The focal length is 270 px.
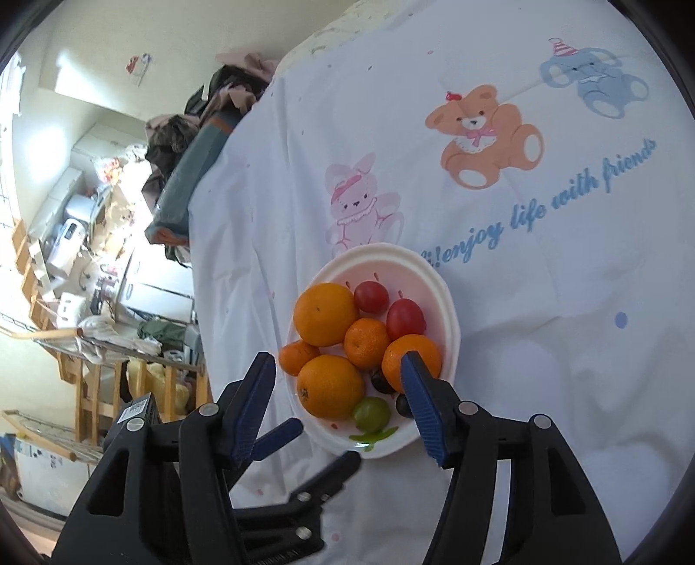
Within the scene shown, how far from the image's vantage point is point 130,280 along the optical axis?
1.953m

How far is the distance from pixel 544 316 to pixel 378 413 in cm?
14.5

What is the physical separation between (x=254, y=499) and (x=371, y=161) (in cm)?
46.8

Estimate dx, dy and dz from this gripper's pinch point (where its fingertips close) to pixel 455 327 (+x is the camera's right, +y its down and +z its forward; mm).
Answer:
(80, -10, 41)

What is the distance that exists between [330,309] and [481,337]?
0.132 m

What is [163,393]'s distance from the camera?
4.829 feet

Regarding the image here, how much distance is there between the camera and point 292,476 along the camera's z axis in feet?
0.829

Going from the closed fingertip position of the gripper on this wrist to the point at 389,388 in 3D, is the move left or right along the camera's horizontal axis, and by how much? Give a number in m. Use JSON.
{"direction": "right", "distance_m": 0.042}

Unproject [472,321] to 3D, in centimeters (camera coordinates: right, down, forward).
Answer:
(9.9, 2.4, 17.8)

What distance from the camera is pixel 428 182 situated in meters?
0.235

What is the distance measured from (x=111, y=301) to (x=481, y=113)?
2.715m

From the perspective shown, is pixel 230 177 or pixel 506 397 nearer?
pixel 506 397

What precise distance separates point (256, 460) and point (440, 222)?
0.880ft

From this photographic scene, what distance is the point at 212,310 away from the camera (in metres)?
0.478

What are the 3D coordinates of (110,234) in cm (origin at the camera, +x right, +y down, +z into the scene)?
(-260.1, -63.3, 220.6)

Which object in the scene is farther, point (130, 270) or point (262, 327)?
point (130, 270)

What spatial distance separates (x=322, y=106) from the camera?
0.415m

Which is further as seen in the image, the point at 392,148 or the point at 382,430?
the point at 392,148

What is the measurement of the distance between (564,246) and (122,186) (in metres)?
3.522

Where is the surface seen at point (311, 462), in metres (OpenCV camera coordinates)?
(-0.027, 0.186, 0.245)

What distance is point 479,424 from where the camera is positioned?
0.066 meters

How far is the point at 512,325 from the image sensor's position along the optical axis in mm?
154

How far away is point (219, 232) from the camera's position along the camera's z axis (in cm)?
48.3

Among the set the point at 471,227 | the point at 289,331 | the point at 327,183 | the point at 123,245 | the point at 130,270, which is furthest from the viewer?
the point at 123,245

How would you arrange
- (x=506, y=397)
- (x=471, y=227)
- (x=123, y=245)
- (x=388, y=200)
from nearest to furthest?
1. (x=506, y=397)
2. (x=471, y=227)
3. (x=388, y=200)
4. (x=123, y=245)

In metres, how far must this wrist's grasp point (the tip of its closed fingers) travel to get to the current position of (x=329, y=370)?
0.095

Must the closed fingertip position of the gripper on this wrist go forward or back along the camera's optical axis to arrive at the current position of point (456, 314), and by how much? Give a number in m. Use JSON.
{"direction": "forward", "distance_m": 0.043}
